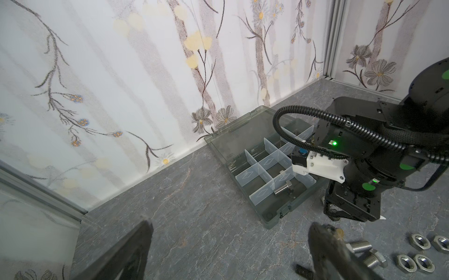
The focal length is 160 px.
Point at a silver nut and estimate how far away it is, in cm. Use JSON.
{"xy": [412, 268], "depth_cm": 26.9}
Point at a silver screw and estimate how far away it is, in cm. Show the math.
Pixel: (287, 186)
Opposite edges: (275, 189), (292, 185)
Apparent span = √((292 - 275)² + (189 - 185)²) = 17 px
True span ≈ 4.5 cm
Distance from the camera = focal length × true span / apparent span = 160 × 4.5 / 17 = 42.4 cm
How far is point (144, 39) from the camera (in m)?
0.423
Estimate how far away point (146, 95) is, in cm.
48.2
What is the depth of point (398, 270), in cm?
27.7
